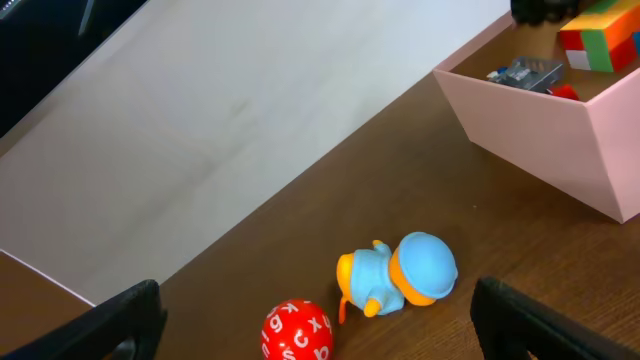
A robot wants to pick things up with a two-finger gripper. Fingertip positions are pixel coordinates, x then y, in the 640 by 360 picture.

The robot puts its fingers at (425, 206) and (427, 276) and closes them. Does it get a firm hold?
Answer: No

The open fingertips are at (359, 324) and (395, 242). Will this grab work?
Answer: Yes

